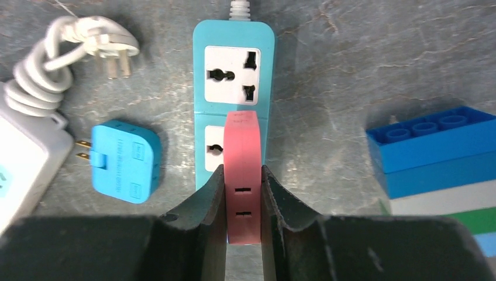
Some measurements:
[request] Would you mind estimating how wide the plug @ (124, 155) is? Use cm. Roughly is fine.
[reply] roughly 6cm
